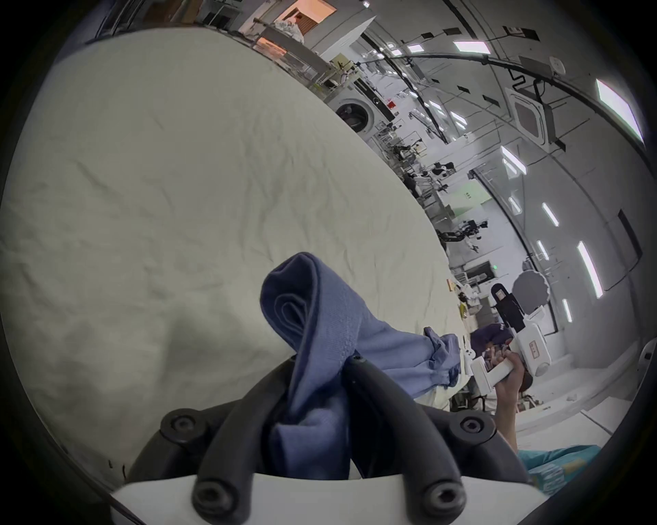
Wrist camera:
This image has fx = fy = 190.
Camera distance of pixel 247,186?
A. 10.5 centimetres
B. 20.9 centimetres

B.

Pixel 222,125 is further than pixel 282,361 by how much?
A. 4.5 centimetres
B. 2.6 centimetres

A.

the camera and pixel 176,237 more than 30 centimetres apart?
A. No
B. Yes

A.

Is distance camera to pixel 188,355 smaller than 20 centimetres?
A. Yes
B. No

A.

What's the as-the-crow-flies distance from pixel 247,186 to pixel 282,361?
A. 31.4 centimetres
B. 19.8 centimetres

B.

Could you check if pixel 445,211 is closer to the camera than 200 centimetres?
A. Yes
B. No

B.

